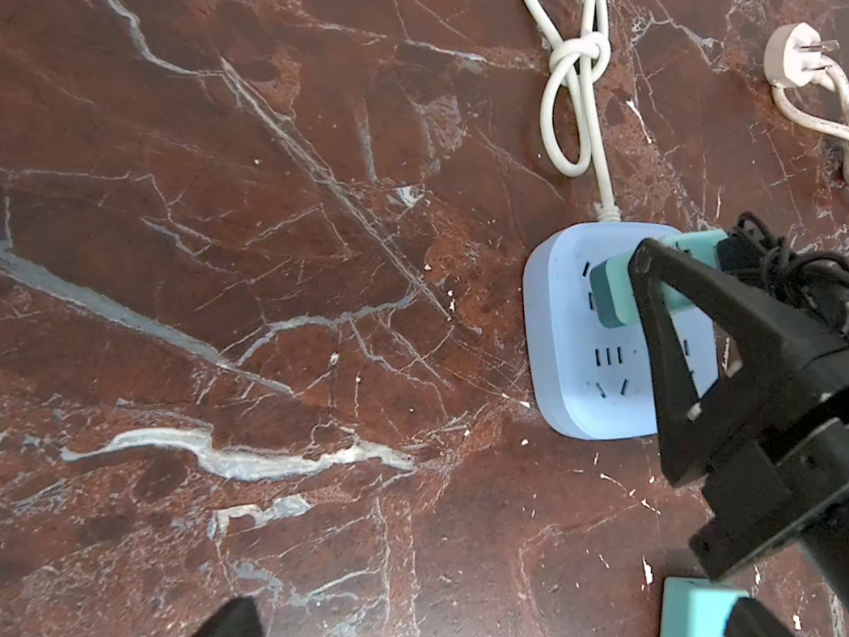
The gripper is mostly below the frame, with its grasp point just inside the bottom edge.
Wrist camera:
Checking alignment with the power strip: does the arm go left or right?
Right
Checking alignment with the teal plug cube @ (697, 601): does the arm go left or right?
Right
How far is it, along the gripper's heading, from the fingertips to the teal plug cube @ (697, 601)?
11.9 cm
Project the fingertip-to-power strip vector onto the approach axis: how long is it?
15.5 cm
